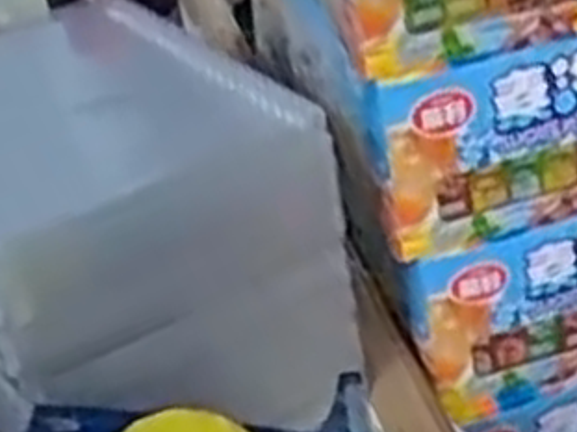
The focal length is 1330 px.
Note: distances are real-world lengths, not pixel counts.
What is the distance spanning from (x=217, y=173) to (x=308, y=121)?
0.04 metres

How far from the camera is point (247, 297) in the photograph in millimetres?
540

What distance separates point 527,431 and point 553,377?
0.03 meters

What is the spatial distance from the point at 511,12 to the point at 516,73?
2.7 centimetres

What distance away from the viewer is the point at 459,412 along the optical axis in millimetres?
627

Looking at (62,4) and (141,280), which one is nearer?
(141,280)

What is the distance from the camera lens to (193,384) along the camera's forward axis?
53.5cm

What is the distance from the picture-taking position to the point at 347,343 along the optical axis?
1.862ft

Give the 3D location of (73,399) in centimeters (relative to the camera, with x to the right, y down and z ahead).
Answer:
(-8.0, 6.9, 50.1)

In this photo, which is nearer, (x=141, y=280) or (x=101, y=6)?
(x=141, y=280)

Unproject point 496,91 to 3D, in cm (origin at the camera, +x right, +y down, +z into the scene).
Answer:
(8.6, -5.2, 55.1)

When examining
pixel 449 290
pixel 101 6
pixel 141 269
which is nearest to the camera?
pixel 141 269

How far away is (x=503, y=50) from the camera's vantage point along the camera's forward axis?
1.781 ft

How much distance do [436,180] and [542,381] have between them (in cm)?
12.7

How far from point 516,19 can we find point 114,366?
0.21 metres

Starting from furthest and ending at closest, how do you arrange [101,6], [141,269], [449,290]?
[101,6]
[449,290]
[141,269]

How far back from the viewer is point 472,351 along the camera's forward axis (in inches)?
24.04

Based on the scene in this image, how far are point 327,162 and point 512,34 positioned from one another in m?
0.09

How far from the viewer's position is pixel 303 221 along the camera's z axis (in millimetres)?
536

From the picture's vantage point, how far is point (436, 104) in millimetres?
549

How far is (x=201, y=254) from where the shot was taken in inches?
20.53

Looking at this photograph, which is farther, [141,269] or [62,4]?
[62,4]

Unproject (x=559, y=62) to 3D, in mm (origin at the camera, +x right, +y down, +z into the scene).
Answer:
(113, -64, 553)
